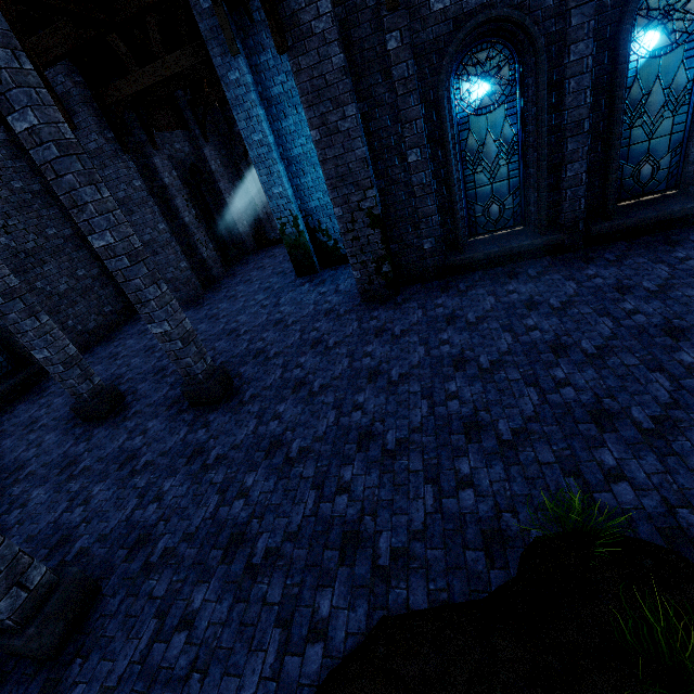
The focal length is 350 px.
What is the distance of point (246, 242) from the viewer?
18.3 meters

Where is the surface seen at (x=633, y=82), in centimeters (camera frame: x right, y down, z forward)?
(545, -502, 659)

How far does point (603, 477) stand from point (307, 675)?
11.2 feet

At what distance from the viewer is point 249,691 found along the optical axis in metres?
3.02

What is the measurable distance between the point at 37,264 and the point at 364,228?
1126 centimetres

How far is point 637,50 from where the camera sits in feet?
20.8

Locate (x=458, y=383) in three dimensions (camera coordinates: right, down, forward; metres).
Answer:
(1.75, 0.57, 5.47)

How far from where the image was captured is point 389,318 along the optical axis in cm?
792

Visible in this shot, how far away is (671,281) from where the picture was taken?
6.04m

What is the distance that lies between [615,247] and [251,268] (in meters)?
13.1

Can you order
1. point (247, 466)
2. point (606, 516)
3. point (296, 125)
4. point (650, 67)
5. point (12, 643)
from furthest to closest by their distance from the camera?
point (296, 125) > point (650, 67) > point (247, 466) > point (12, 643) > point (606, 516)

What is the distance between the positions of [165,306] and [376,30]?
20.9 ft

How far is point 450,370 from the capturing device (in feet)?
19.0

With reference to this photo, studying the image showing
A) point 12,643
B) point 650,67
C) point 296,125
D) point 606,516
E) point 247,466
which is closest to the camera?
point 606,516

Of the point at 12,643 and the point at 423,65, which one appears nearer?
the point at 12,643

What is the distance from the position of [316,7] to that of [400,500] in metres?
8.02

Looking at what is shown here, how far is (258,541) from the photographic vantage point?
4191 mm

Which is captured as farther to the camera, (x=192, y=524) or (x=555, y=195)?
(x=555, y=195)

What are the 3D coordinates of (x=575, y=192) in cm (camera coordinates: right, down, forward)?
(482, -327, 733)

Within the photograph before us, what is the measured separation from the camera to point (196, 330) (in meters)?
11.0

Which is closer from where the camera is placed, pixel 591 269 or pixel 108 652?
pixel 108 652

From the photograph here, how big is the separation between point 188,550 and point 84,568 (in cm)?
156

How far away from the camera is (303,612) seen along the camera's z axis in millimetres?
3412
